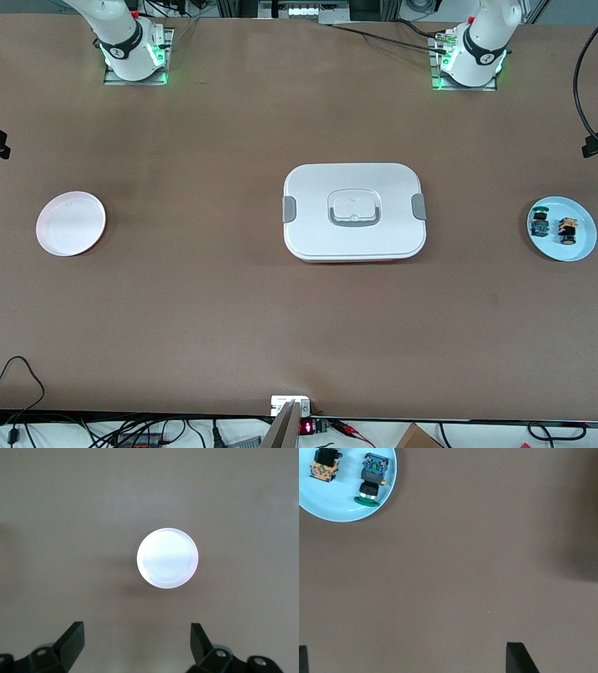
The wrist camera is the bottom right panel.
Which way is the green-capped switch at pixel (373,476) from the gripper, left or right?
With respect to the fingers, the green-capped switch at pixel (373,476) is located on the left.
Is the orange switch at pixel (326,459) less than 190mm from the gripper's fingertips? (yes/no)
No.
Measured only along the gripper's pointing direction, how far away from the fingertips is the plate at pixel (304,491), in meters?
The approach-axis offset between the TCP and the plate at pixel (304,491) is 0.387m.
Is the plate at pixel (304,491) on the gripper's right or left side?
To reach the plate at pixel (304,491), the hand has to go left.
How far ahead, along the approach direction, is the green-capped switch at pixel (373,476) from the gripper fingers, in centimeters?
Along where the gripper points, the separation between its tips and the green-capped switch at pixel (373,476) is 34.9cm.
